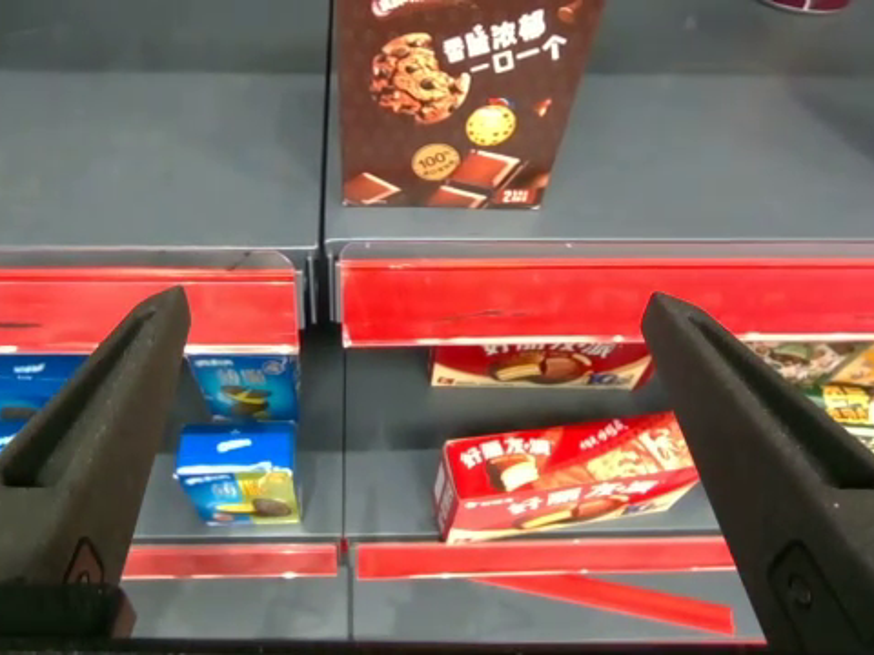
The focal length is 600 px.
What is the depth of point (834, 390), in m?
0.547
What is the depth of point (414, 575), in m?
0.590
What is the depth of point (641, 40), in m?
0.370
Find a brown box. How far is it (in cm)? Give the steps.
Position in the image: (459, 66)
Opposite edges: (341, 104), (572, 104)
Apparent size = 572 − 341 = 231 px
Physical size ≈ 9.0 cm
Depth = focal length × physical size / apparent size = 600 × 9.0 / 231 = 23.4 cm
